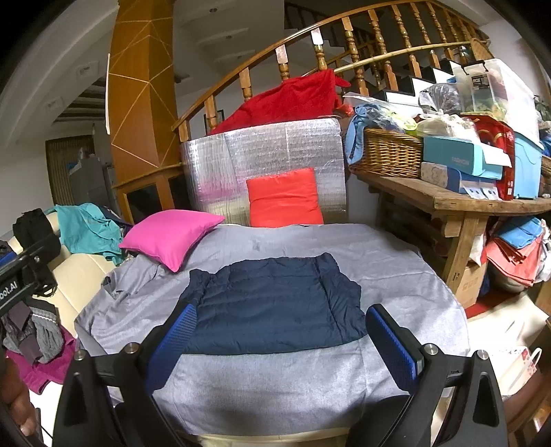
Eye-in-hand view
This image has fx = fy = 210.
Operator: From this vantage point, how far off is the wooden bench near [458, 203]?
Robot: Its depth is about 46.2cm.
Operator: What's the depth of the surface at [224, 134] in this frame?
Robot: I'd estimate 112.7cm.
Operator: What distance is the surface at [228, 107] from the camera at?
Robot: 378.4cm, roughly.
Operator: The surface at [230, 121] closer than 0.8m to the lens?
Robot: no
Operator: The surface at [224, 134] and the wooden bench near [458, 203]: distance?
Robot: About 121.8cm apart.
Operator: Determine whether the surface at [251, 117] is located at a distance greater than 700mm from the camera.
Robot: yes
